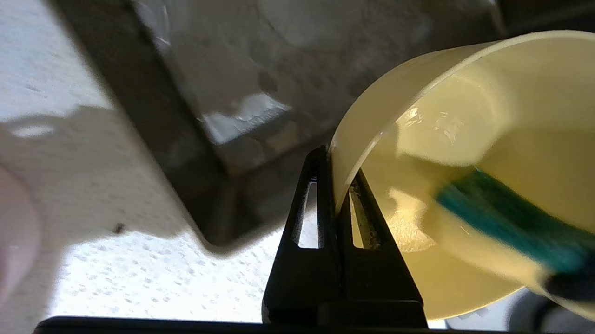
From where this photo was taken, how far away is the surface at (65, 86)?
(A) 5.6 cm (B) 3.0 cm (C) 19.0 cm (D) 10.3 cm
C
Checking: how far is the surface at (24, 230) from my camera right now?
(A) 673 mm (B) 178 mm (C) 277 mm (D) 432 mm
B
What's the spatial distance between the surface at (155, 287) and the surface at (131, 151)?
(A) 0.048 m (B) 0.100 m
B
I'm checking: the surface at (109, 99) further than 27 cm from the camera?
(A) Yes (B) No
B
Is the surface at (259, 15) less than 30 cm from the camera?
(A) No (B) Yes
A
